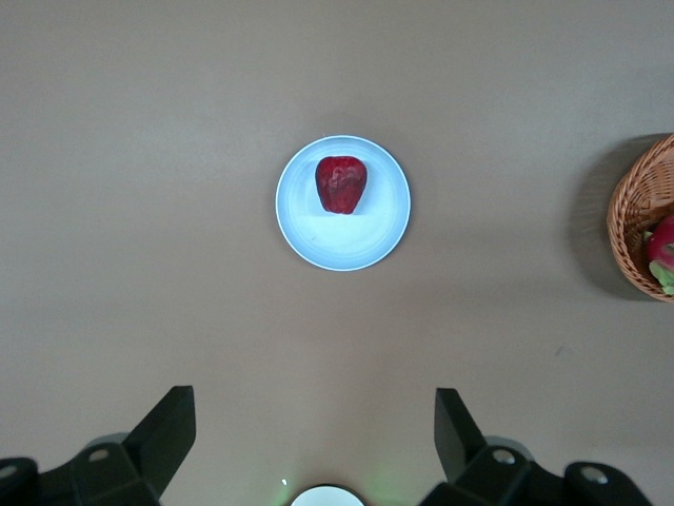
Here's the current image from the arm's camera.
In this image, the depth of the apple at 340,174 is roughly 21.7 inches.
To face the apple at 340,174 head-on, the hand should translate 0.4 inches right and 5.5 inches up.
